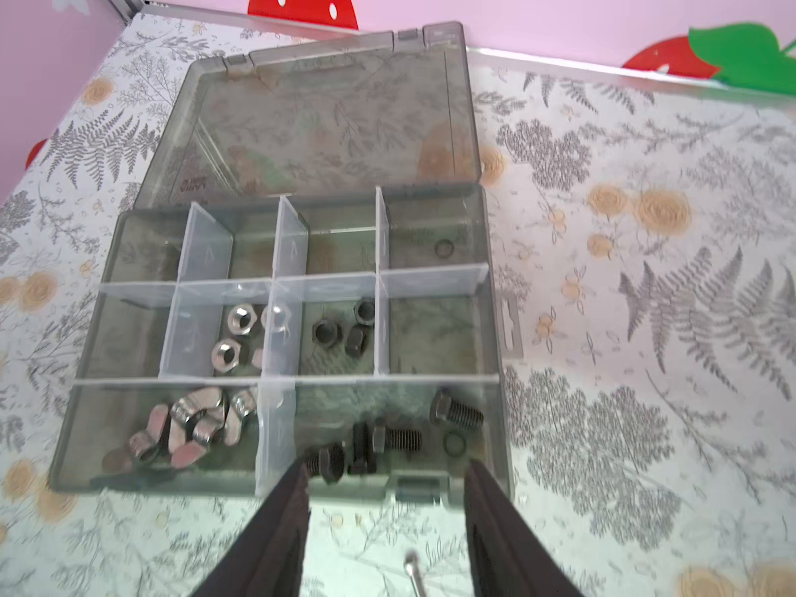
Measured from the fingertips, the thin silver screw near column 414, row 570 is 173 mm away.
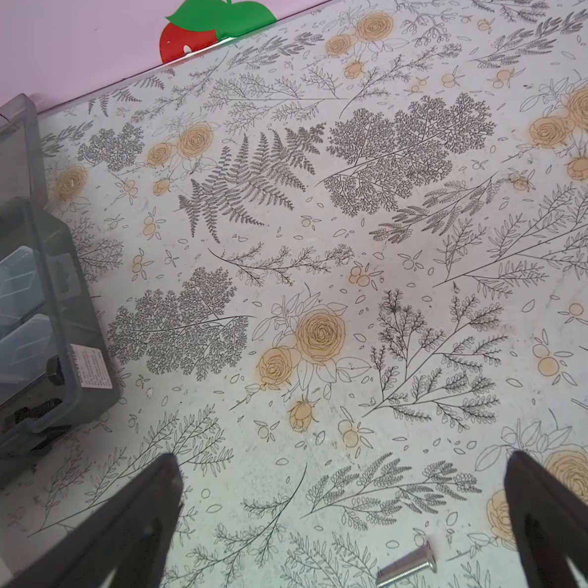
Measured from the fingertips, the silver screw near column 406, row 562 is 158 mm away.
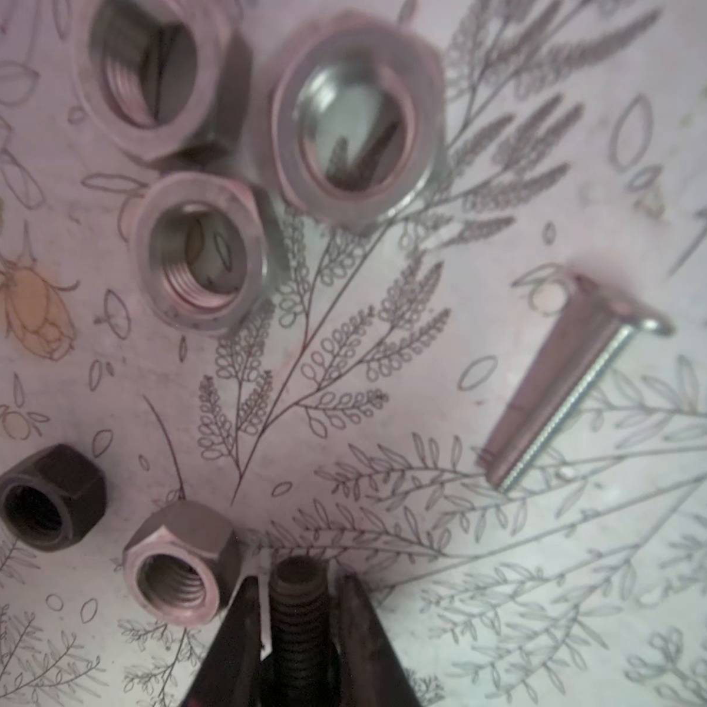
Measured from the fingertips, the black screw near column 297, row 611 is 18 mm away.
